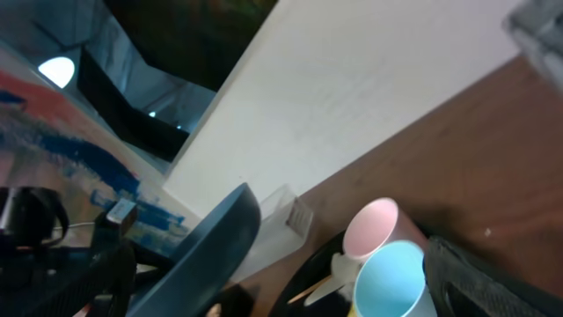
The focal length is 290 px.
Input: How far ahead of your fingertips is the light-blue cup, counting only the way the gripper faces (cm)? Format: JSON
Output: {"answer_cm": 12.2}
Input: What lateral and vertical jog brings the TCP onto the line toward the light-blue cup (cm)? Format: JSON Count right and up as positive.
Output: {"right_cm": 10.8, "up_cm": -16.3}
